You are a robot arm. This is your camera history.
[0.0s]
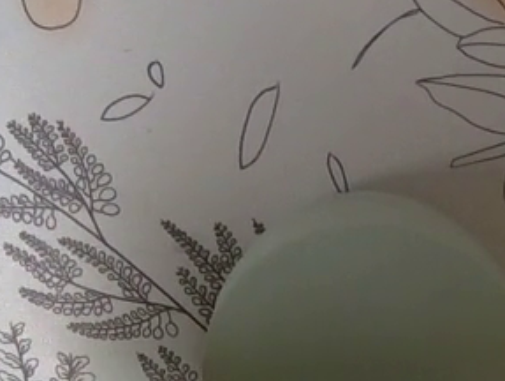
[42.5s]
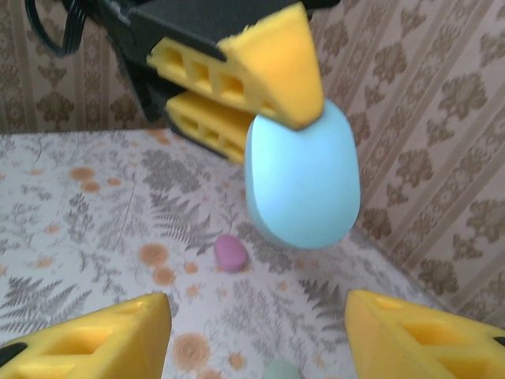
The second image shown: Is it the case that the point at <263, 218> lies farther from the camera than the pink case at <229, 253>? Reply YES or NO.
NO

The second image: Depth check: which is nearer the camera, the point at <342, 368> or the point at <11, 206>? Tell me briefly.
The point at <342, 368> is closer to the camera.

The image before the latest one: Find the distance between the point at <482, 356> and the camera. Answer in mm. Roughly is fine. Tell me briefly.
Its depth is about 76mm.

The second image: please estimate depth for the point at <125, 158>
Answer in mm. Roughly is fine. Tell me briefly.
601mm or so.

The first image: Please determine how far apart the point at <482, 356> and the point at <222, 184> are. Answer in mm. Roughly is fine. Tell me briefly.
Around 44mm, point to point.

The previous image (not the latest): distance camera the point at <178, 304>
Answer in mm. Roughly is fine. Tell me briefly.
About 107mm.

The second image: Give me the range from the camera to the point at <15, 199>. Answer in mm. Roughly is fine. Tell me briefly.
Somewhere near 446mm.

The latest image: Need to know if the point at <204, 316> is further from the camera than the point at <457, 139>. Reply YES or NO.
NO

